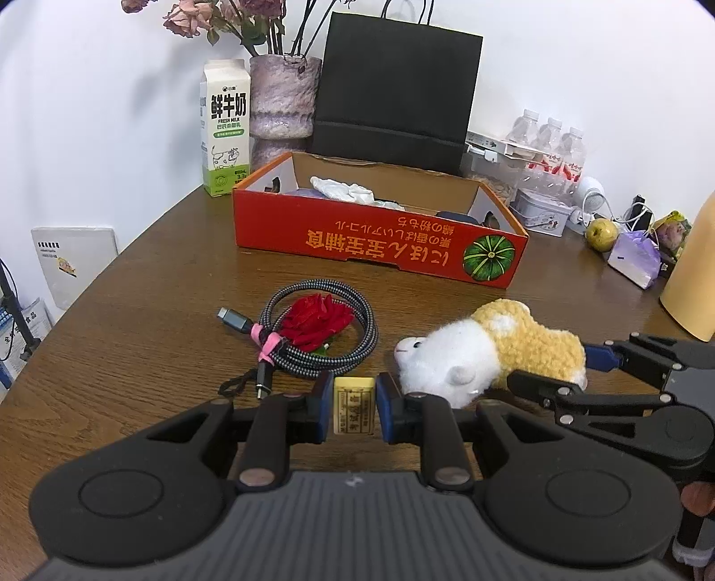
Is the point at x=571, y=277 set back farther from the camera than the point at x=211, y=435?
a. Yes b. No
a.
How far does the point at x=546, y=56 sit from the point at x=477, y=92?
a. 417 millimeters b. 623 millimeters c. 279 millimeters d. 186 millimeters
d.
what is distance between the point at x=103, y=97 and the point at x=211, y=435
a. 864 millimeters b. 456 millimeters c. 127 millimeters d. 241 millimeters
a.
